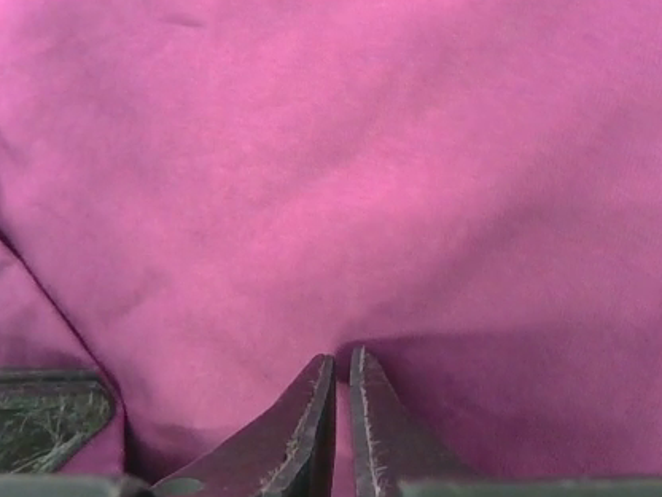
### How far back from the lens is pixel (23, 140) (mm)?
approximately 179 mm

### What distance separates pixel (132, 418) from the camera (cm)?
approximately 18.1 cm

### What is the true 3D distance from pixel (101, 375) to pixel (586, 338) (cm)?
approximately 13.4 cm

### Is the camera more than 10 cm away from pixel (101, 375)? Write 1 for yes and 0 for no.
1

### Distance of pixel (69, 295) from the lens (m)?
approximately 0.183 m

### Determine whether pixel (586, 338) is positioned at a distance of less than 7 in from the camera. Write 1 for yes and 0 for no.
1

